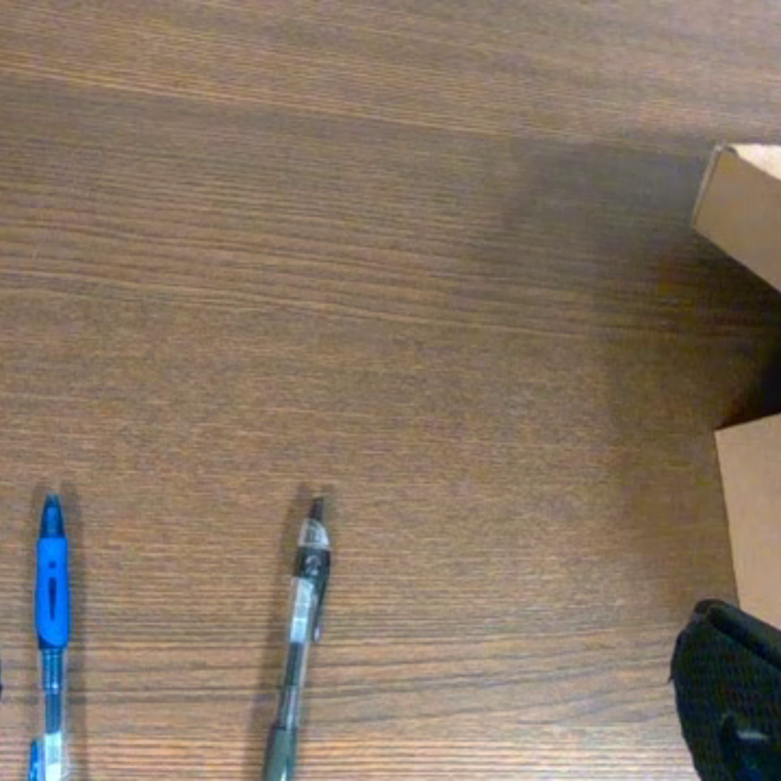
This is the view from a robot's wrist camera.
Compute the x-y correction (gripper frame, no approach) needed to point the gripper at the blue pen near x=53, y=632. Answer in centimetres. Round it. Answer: left by 11 and down by 12
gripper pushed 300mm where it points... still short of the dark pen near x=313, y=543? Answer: No.
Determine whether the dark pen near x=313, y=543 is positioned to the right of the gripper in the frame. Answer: No.
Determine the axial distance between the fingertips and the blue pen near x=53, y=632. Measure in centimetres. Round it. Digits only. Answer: 12
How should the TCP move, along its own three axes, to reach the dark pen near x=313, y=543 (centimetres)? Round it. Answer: left by 1, down by 11 and forward by 16
